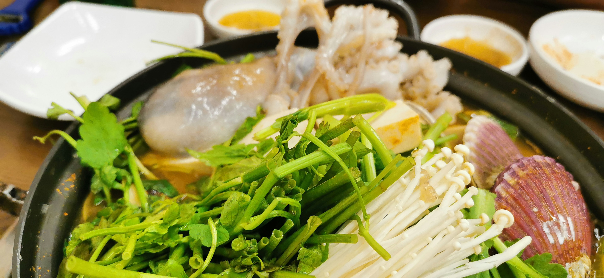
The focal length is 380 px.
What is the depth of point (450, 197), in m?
0.16
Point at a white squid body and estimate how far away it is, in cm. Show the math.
Pixel: (204, 106)
Endpoints: (144, 136), (274, 70)
Apparent size = sqrt((274 - 144)^2 + (136 - 70)^2) = 146 px
Physical size ≈ 9.2 cm
Depth = focal length * physical size / apparent size = 380 * 9.2 / 146 = 23.9 cm
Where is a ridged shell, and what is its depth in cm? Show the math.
Pixel: (544, 208)
Endpoints: (514, 164), (579, 258)
Apparent size = sqrt((579 - 514)^2 + (258 - 164)^2) = 114 px
Physical size ≈ 5.8 cm
Depth = focal length * physical size / apparent size = 380 * 5.8 / 114 = 19.3 cm
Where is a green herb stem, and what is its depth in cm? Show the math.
Pixel: (333, 109)
Endpoints: (253, 135), (384, 97)
Apparent size = sqrt((384 - 253)^2 + (135 - 97)^2) = 136 px
Physical size ≈ 7.3 cm
Depth = focal length * physical size / apparent size = 380 * 7.3 / 136 = 20.4 cm
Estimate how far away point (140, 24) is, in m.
0.36
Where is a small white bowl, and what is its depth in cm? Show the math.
Pixel: (481, 34)
Endpoints: (430, 22), (528, 51)
Apparent size = sqrt((528 - 430)^2 + (51 - 22)^2) = 102 px
Physical size ≈ 9.4 cm
Depth = focal length * physical size / apparent size = 380 * 9.4 / 102 = 35.0 cm
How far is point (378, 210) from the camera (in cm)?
17.0
